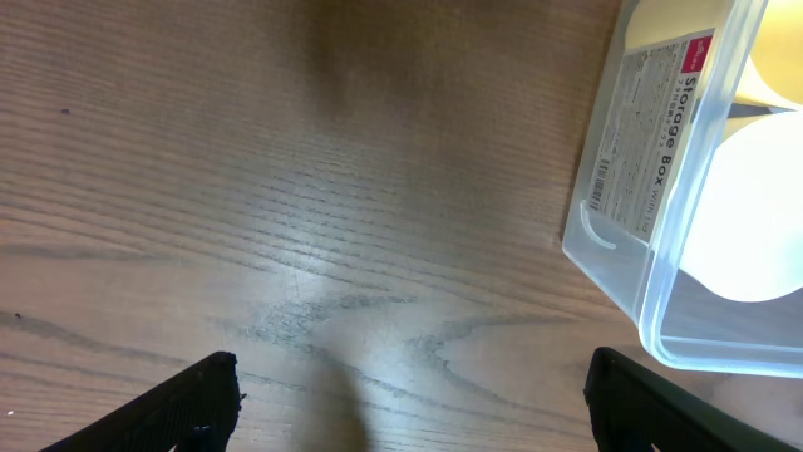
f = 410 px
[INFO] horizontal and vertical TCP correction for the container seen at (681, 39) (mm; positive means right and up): [109, 69]
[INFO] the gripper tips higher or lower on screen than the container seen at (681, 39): lower
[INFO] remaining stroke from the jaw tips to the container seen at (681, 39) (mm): 104
